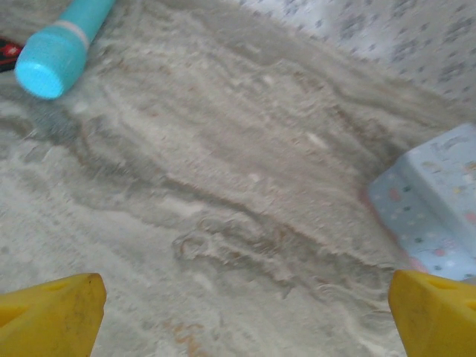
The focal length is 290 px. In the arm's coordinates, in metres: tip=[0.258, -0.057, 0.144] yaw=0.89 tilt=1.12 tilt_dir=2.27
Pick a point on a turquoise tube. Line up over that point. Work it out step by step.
Turquoise tube: at (50, 66)
Spot straight below the gripper: (175, 342)
Offset right in the image ≈ -0.135 m
Offset up in the image ≈ 0.186 m
Image right, in the arm's axes = (cos(yaw), sin(yaw)) = (cos(0.89), sin(0.89)) = (0.629, 0.777)
Image up, in the arm's axes = (-sin(yaw), cos(yaw)) = (-0.777, 0.629)
Move = offset right * image right + offset up * image up = -0.135 * (0.629, 0.777) + 0.186 * (-0.777, 0.629) = (-0.229, 0.012) m
New position = tip + move = (0.258, -0.057) + (-0.229, 0.012) = (0.029, -0.045) m
Distance to move = sqrt((-0.229)^2 + 0.012^2) = 0.229 m
Lined up before the move (within 0.02 m)? 0.229 >= 0.02, so no
